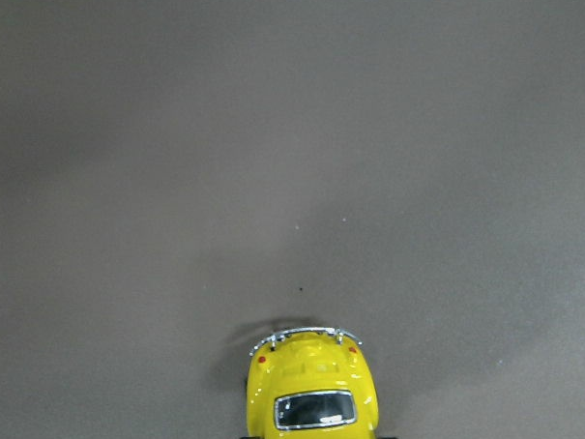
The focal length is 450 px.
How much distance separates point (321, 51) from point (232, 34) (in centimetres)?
3.9

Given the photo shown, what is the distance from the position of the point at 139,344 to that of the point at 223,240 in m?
0.053

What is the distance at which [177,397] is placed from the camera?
17.6 centimetres

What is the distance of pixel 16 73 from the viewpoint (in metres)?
0.188

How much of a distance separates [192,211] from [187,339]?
0.170 feet

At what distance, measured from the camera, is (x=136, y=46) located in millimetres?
190

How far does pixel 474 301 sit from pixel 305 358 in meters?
0.080

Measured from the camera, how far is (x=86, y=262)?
0.180 meters

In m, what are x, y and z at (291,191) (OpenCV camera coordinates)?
(0.000, -0.011, 0.186)

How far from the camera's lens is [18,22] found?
0.190 metres

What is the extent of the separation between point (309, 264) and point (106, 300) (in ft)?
0.272

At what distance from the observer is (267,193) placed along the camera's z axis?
0.609ft

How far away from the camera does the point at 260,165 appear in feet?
0.612

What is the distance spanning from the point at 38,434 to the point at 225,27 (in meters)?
0.182

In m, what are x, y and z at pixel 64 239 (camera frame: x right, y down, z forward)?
(-0.093, 0.008, 0.181)

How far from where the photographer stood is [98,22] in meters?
0.191

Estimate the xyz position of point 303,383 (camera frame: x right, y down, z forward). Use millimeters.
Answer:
(3, 50, 138)

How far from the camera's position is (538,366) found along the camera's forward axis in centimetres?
18.1
